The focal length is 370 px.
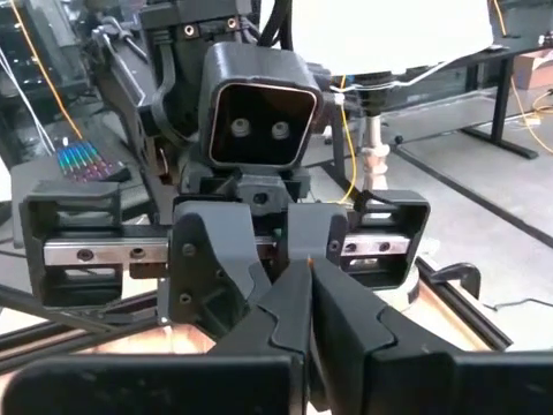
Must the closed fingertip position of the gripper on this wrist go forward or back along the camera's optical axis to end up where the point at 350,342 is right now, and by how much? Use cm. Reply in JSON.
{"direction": "back", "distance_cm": 4.2}

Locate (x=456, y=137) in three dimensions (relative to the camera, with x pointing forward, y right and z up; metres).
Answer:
(3.205, 1.559, 0.602)

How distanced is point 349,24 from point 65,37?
3460 mm

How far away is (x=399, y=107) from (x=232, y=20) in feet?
13.34

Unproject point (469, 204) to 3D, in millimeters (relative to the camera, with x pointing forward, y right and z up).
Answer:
(2302, 1199, 18)

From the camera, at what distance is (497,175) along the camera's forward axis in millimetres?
2536

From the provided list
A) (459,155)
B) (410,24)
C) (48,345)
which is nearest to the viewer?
(410,24)

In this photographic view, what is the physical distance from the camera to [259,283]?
0.13m

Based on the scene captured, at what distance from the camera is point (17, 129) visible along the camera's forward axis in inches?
122.57

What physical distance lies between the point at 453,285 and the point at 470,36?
0.36 meters

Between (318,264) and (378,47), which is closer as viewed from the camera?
(318,264)

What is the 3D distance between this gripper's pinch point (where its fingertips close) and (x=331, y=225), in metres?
0.06

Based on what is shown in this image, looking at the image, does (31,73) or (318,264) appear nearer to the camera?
(318,264)

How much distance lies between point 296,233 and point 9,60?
3677 mm

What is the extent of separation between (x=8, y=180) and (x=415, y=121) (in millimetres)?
3661

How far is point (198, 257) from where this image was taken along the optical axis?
15.0 centimetres

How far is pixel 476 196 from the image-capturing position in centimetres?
236.7

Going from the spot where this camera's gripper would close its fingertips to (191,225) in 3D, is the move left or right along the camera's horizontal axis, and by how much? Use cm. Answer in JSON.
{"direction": "left", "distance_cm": 4.4}

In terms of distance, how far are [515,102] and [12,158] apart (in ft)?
14.84

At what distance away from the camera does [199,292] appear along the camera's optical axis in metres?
0.16

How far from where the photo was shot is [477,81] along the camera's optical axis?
4076 mm

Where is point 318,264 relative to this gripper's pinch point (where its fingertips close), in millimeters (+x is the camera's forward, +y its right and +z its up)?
(-9, -1, 3)

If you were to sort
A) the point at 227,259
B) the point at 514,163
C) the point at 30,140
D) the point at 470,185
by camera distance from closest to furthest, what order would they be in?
the point at 227,259 → the point at 470,185 → the point at 514,163 → the point at 30,140

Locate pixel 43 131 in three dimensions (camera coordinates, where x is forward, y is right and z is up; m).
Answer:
(3.119, -1.946, 0.630)

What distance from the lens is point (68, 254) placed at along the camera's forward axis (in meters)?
0.15

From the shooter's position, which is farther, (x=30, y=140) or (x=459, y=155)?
(x=30, y=140)

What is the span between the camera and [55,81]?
305.3 centimetres
